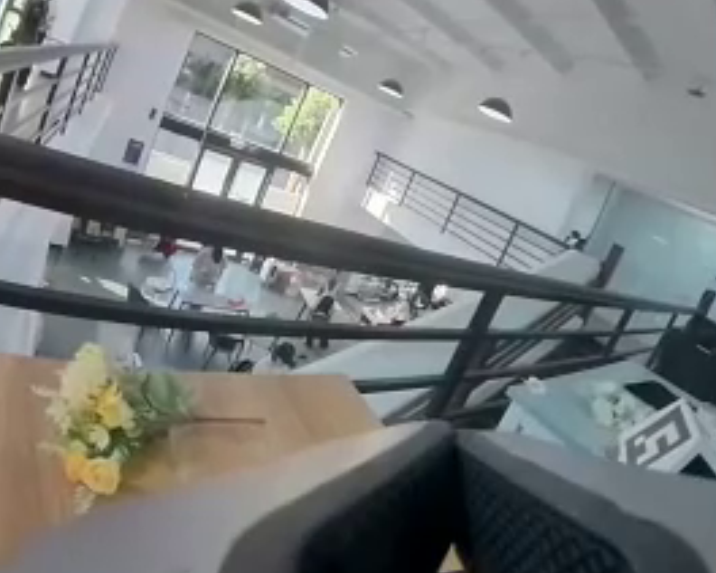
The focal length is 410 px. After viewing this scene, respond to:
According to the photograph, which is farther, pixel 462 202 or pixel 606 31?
pixel 462 202

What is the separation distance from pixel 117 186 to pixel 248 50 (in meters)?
6.822

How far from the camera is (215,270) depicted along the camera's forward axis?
6.144 metres

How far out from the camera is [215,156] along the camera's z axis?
681.0cm

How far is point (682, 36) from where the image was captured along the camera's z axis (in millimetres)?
2951

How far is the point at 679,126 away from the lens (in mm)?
3853

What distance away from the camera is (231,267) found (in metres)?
6.365

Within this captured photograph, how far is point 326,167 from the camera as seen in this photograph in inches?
289.67

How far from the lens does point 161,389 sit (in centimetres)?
55.1

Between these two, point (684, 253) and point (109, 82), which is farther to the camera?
point (109, 82)

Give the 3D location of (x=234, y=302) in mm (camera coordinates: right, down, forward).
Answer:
(-1754, 250, 5937)

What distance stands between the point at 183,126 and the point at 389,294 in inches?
176.24

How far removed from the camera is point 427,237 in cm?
633.3

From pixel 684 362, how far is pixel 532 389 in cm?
142.1

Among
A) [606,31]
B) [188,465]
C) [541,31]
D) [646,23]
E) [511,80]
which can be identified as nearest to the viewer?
[188,465]

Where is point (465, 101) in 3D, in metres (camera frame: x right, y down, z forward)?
(1.711, -3.062, 6.148)

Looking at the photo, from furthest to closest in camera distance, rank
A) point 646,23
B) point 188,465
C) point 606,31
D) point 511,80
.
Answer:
point 511,80
point 606,31
point 646,23
point 188,465

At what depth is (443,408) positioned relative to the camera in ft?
4.481

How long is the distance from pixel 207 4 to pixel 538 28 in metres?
5.246

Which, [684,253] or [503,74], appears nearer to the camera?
[684,253]

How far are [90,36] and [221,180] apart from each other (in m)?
3.219

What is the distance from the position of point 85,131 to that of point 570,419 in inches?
204.01

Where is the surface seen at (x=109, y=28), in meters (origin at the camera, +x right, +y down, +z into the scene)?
(-3.747, -3.462, 4.916)
